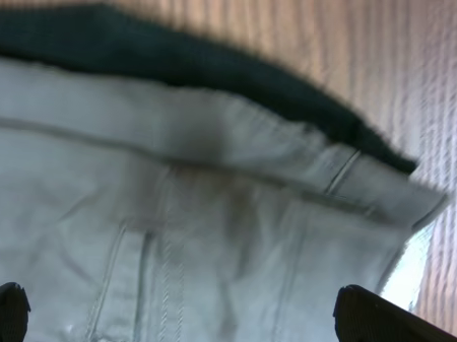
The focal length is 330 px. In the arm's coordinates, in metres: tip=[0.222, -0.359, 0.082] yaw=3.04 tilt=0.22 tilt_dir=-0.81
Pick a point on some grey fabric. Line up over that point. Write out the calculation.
Grey fabric: pixel (180, 219)
Spot straight below the gripper: (203, 220)
Offset right in the picture ≈ -0.011 m
Offset up in the picture ≈ -0.001 m
Picture right, in the arm's axes = (cos(yaw), sin(yaw)) = (cos(3.04), sin(3.04)) = (-0.995, 0.101)
Picture up, in the arm's axes = (-sin(yaw), cos(yaw)) = (-0.101, -0.995)
Move = offset right · picture right + offset up · picture up = -0.011 · (-0.995, 0.101) + (-0.001) · (-0.101, -0.995) = (0.011, 0.000) m
Target = tip + move = (0.222, -0.359) + (0.011, 0.000) = (0.233, -0.359) m
Length of the move = √(0.011² + 0.000²) = 0.011 m
Already lined up (within 0.02 m)? 0.011 < 0.02, so yes
